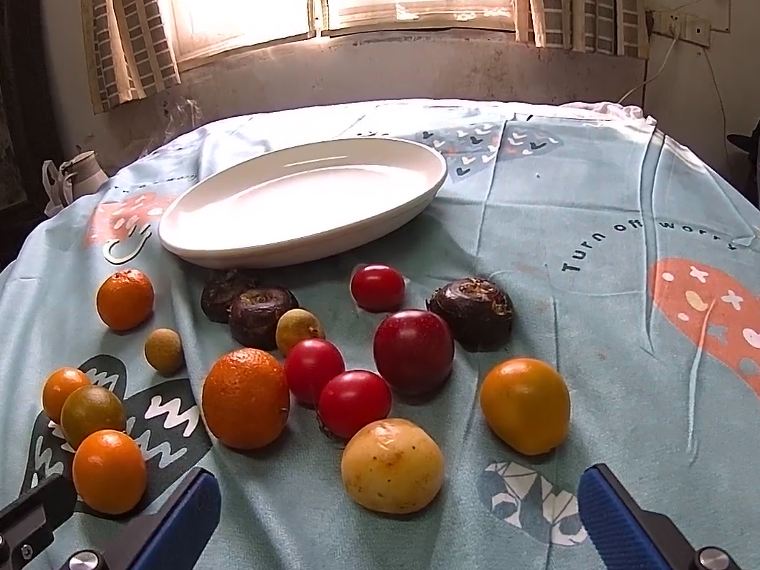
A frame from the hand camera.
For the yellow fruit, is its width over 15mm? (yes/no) Yes.
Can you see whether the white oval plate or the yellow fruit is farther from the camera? white oval plate
